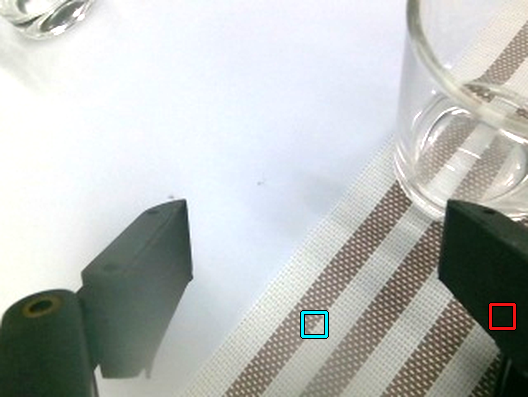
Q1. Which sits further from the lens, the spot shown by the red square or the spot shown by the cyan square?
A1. spot shown by the cyan square

